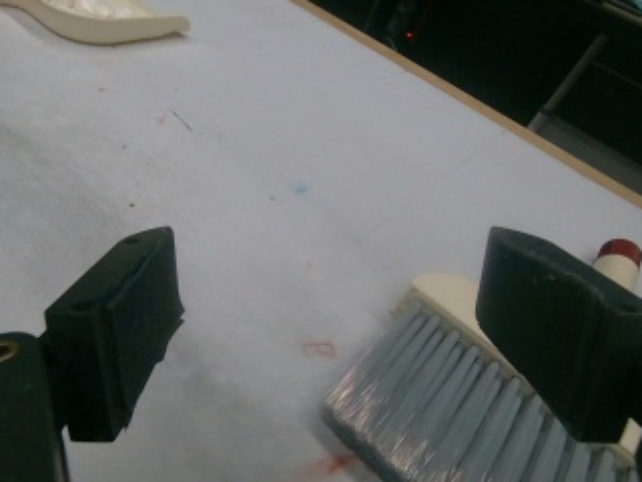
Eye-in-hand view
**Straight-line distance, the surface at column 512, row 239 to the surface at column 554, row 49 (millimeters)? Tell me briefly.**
Looks like 1697 millimeters.

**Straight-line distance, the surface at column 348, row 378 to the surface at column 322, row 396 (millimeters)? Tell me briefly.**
Looks like 12 millimeters.

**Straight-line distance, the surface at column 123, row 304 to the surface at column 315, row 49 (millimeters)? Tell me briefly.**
Looks like 408 millimeters.

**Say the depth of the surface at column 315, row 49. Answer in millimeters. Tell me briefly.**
425 millimeters, roughly.

